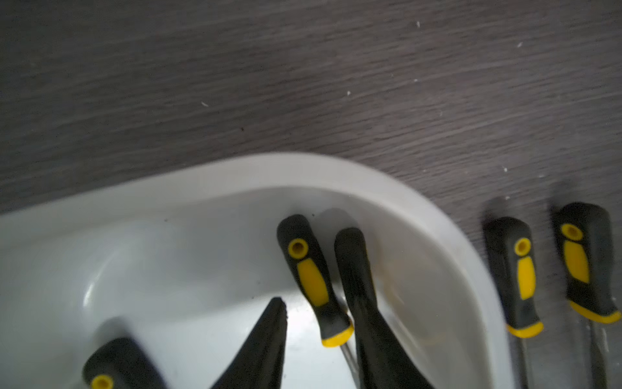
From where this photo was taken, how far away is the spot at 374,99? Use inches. 3.9 inches.
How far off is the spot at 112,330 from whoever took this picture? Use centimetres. 9.8 centimetres.
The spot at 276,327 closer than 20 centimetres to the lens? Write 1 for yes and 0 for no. 1
